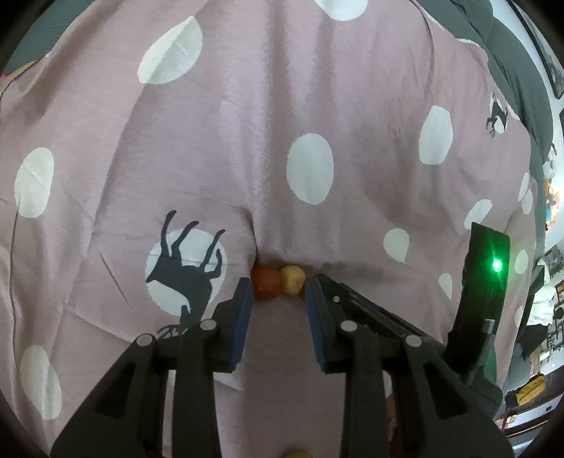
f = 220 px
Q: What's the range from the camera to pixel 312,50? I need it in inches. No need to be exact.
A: 6 inches
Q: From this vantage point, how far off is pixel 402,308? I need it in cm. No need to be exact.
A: 25 centimetres
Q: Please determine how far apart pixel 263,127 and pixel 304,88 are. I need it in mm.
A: 64 millimetres
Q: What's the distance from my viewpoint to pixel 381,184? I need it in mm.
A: 247 millimetres
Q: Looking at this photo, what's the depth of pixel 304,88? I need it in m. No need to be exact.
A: 0.17 metres
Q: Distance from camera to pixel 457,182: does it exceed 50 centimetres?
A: no
